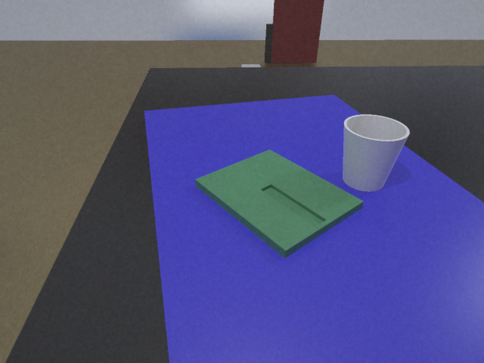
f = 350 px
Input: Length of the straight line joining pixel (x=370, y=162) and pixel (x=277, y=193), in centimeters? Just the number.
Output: 11.5
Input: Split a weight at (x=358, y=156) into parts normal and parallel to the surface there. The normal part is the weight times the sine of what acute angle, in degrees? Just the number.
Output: 8
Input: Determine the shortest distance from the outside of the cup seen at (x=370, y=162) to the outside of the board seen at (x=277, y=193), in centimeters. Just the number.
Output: 2.5
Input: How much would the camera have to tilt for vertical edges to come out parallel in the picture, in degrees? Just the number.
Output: 34
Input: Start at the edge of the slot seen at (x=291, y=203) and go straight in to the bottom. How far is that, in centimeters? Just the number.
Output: 0.5
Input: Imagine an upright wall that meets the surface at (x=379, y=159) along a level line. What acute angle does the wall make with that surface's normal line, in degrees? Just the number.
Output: 81
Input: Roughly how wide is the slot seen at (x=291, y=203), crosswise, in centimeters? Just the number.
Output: 1.8
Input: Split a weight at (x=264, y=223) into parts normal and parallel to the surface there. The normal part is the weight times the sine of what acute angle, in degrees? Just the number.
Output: 90
